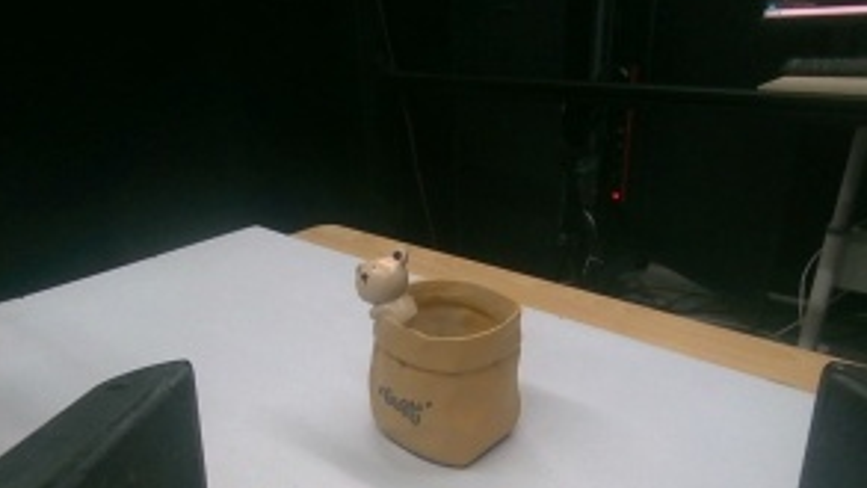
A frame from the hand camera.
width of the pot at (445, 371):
8 cm
